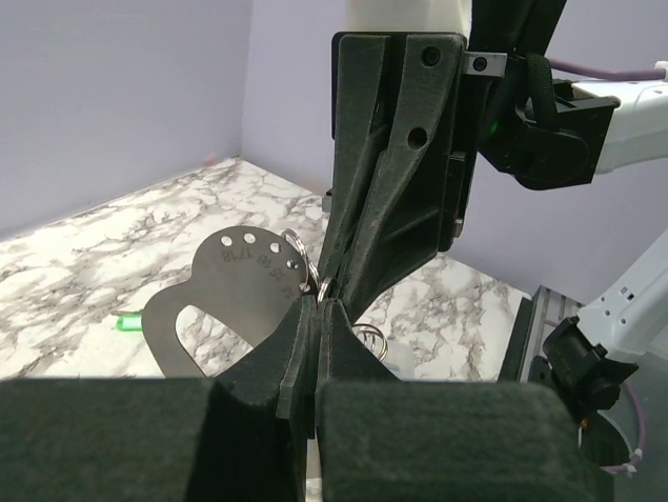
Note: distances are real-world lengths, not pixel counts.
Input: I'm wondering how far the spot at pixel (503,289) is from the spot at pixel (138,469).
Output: 815 mm.
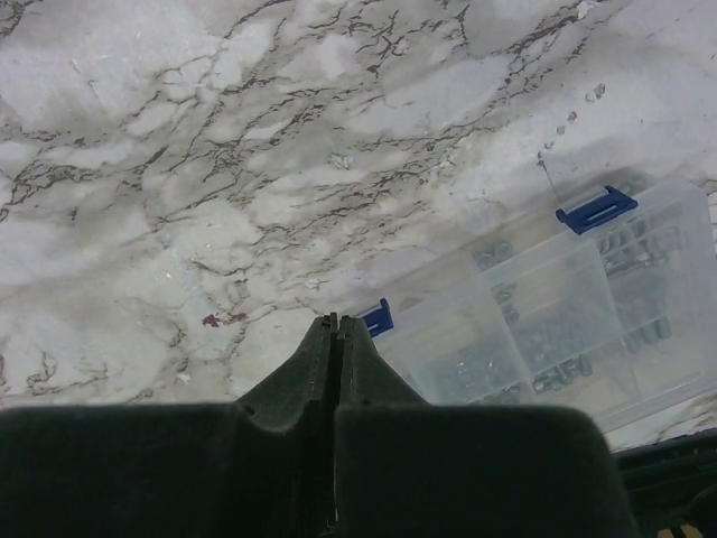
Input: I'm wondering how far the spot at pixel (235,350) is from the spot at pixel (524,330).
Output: 172 mm.
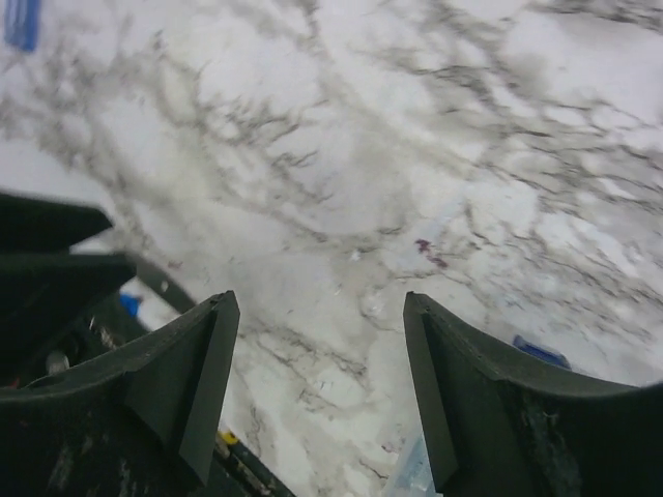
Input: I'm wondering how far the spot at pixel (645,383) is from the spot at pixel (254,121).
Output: 297 mm.
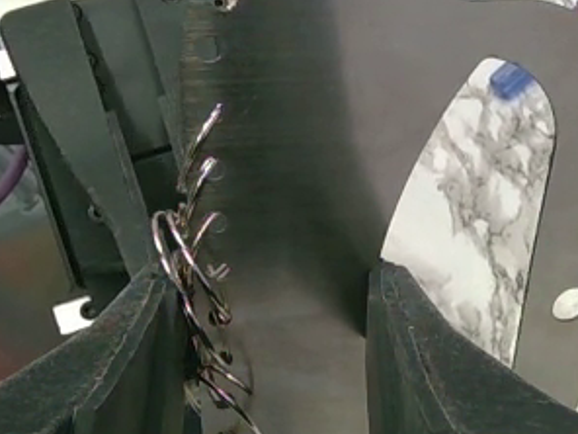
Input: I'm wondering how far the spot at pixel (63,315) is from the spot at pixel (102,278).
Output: 22 mm.
